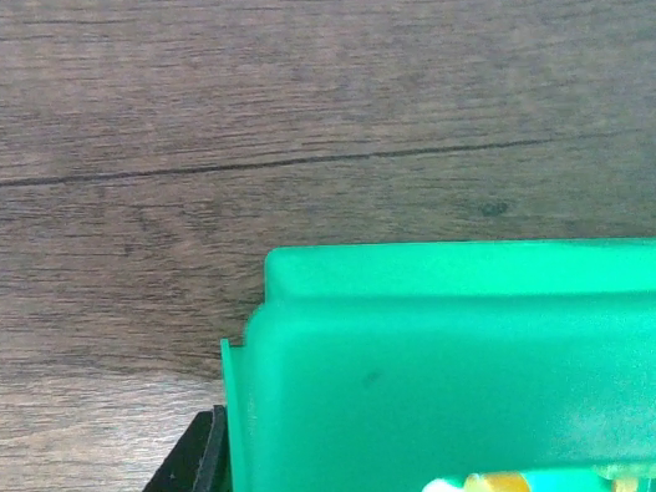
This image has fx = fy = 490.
What two moves in the plane normal to the approach direction would put the TCP in line with the green tray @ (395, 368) in meters? Digits only. Count right and up as positive.
Answer:
(0.014, 0.039)
Compute the depth of the green tray in camera coordinates. Measure in meters. Digits only.
Answer:
0.053
